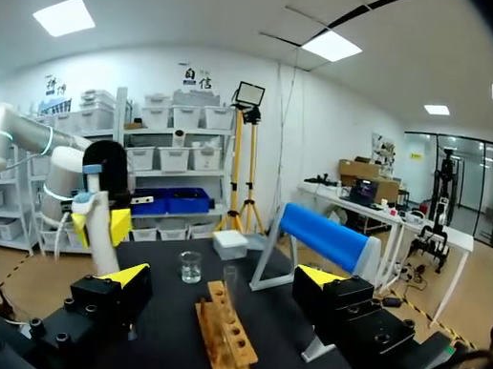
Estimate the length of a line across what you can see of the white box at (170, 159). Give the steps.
Actual size ≈ 25.3 cm
Edges: (160, 159), (187, 159)
Size in pixels = 187 − 160 = 27 px
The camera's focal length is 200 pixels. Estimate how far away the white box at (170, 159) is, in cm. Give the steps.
Depth = focal length × actual size / size in pixels = 200 × 25.3 / 27 = 187.4 cm
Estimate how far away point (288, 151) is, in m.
2.780
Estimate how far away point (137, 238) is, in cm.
199.5
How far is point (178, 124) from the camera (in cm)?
187.5
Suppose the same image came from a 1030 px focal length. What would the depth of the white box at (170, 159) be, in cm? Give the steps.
Depth = focal length × actual size / size in pixels = 1030 × 25.3 / 27 = 965.1 cm
